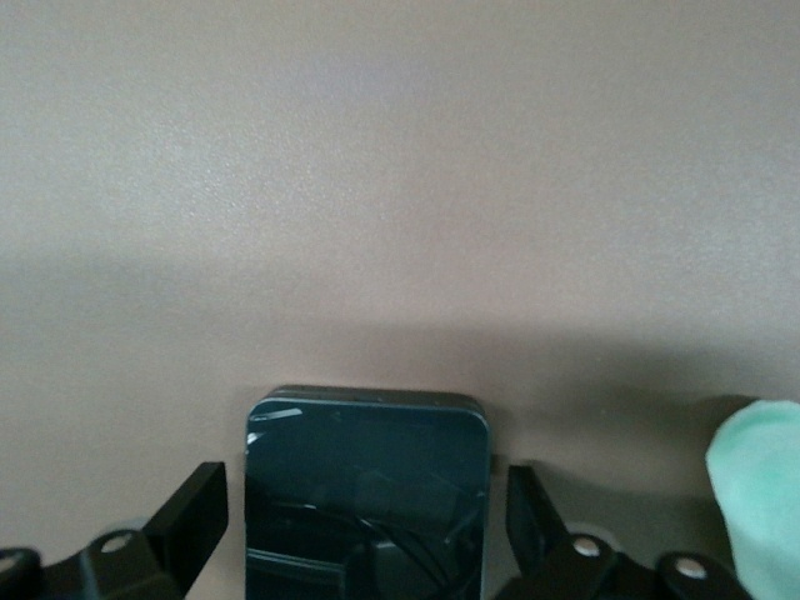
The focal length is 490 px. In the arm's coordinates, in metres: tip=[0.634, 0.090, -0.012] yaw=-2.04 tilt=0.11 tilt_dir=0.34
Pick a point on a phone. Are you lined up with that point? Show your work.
Phone: pixel (365, 493)
Where the gripper would land: (371, 478)
Gap right in the picture ≈ 0.001 m
Gap up in the picture ≈ 0.006 m (as if seen from straight overhead; perspective puts the point's pixel below the landing spot)
Picture right, in the arm's axes = (cos(yaw), sin(yaw)) = (cos(-2.04), sin(-2.04)) = (-0.452, -0.892)
Picture up, in the arm's axes = (-sin(yaw), cos(yaw)) = (0.892, -0.452)
Move = gap right × picture right + gap up × picture up = 0.001 × (-0.452, -0.892) + 0.006 × (0.892, -0.452) = (0.005, -0.004) m
Target = tip + move = (0.634, 0.090) + (0.005, -0.004) = (0.639, 0.086) m
Distance to move = √(0.005² + (-0.004)²) = 0.006 m
Lined up (within 0.02 m)? 0.006 < 0.02, so yes
